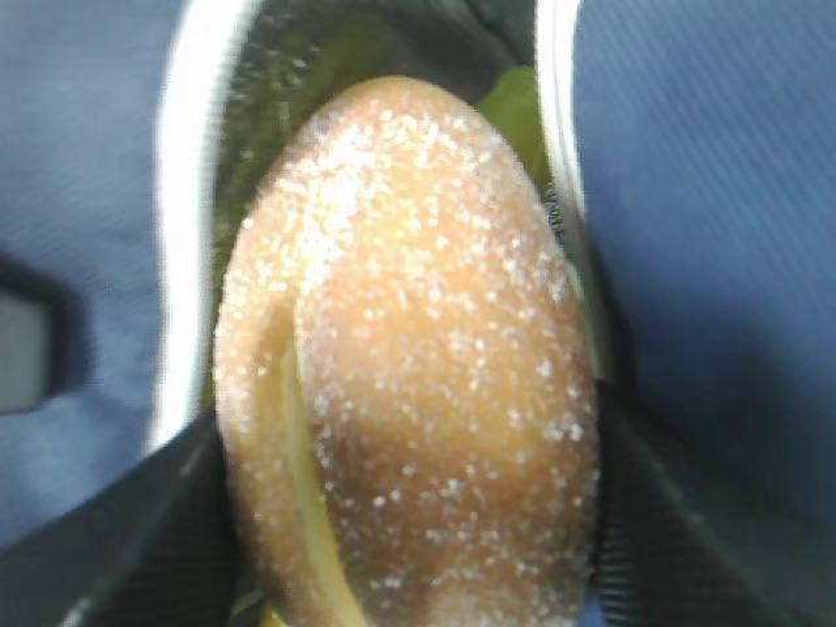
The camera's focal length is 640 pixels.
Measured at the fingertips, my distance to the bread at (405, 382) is 43 mm.
